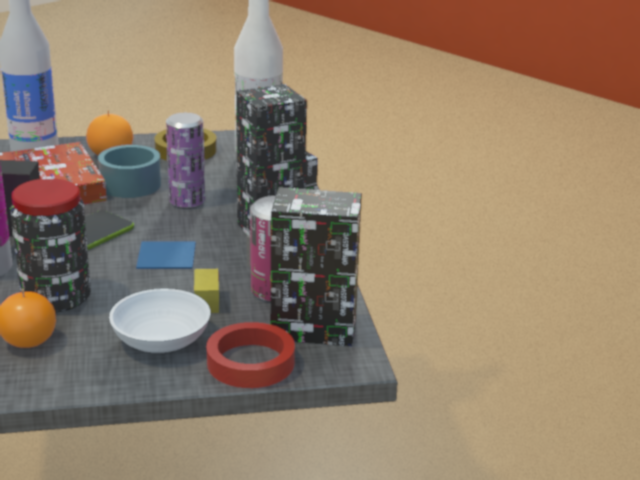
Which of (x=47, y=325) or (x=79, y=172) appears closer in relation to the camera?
(x=47, y=325)

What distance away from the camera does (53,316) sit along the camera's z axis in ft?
4.15

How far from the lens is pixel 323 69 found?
4116 mm

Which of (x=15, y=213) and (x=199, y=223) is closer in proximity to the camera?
(x=15, y=213)

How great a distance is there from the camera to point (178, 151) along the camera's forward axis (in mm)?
1567

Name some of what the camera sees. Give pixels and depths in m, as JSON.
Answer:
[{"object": "box", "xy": [268, 145], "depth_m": 1.456}, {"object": "jar", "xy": [51, 242], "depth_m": 1.294}]

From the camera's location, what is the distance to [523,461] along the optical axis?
2.08m

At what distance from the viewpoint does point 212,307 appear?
4.421 ft

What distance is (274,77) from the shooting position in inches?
66.73

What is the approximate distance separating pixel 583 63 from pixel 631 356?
1.77 m

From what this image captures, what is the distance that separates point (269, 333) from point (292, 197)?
0.16m

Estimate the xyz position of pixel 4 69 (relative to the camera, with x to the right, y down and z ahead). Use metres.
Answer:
(-0.485, -0.262, 1.679)

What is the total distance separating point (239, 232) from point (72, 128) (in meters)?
2.12

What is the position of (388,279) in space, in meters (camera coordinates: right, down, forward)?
(0.169, 0.097, 2.691)

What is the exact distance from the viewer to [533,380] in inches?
91.20

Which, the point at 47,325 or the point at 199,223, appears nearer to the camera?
the point at 47,325

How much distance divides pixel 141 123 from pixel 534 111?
4.396 ft

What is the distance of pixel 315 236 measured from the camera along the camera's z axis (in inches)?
48.38
